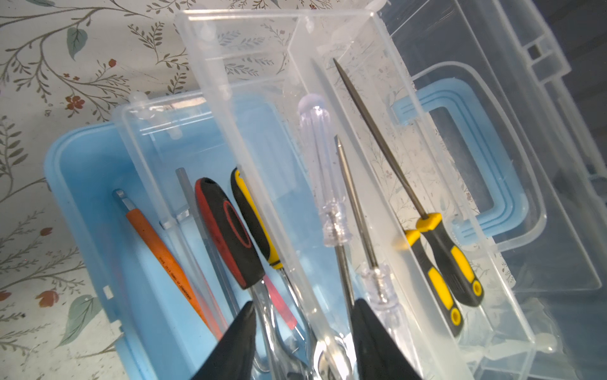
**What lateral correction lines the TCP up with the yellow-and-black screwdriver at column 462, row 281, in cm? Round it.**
10 cm to the right, roughly.

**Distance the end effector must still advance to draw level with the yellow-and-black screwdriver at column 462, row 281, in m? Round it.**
Estimated 0.03 m.

